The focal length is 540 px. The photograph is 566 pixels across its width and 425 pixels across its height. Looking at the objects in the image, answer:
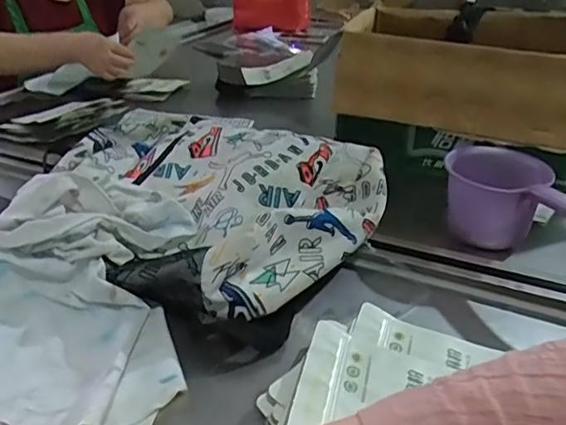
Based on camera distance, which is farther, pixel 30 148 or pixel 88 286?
pixel 30 148

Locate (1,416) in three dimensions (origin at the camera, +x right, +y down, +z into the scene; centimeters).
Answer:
(-25.0, 18.1, 48.1)

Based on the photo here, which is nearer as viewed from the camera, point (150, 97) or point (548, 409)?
point (548, 409)

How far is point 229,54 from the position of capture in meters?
1.714

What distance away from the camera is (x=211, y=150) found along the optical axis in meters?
0.765

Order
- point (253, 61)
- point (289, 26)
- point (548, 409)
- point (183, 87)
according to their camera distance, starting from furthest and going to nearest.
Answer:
point (289, 26) > point (253, 61) > point (183, 87) > point (548, 409)

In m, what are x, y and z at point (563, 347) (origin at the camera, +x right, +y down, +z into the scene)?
(0.165, 0.079, 0.319)

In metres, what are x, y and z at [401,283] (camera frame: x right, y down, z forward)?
(0.141, 0.085, 0.646)

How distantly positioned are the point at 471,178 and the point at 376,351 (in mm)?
265

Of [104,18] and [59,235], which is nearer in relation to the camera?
[59,235]

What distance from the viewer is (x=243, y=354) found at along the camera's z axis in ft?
1.757

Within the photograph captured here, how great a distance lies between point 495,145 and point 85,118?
723 mm

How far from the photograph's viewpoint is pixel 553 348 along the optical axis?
0.321 m

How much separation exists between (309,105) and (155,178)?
0.656m

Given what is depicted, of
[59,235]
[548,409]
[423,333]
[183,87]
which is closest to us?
[548,409]

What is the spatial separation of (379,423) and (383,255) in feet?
1.311

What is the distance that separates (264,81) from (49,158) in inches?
21.21

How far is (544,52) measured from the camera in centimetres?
79.9

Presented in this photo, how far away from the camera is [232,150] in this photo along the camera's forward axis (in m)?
0.745

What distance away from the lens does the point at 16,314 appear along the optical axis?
0.594m

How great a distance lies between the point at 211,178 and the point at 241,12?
4.797ft

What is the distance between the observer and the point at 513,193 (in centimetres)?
65.0

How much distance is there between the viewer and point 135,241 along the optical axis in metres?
0.629
